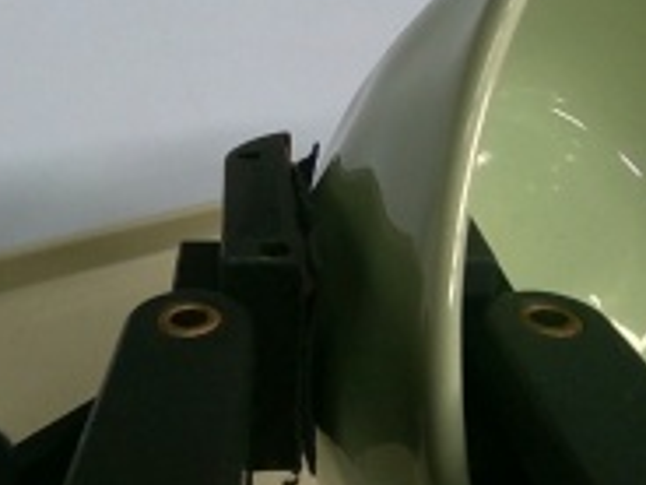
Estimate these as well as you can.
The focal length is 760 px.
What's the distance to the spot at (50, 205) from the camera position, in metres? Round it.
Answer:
0.22
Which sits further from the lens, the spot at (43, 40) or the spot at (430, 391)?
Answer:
spot at (43, 40)
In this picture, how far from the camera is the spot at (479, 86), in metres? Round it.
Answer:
0.07
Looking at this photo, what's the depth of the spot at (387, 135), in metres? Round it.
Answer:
0.09
